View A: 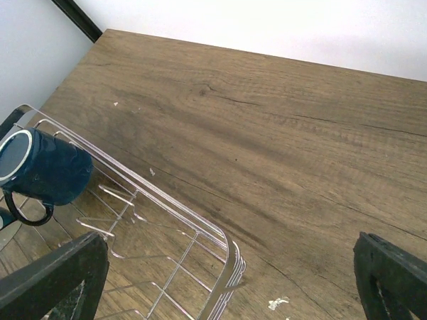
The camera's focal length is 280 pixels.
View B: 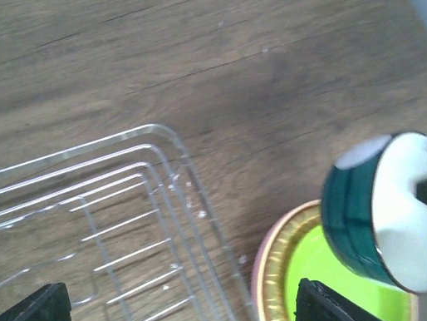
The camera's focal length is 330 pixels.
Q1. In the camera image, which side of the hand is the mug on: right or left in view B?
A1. Right

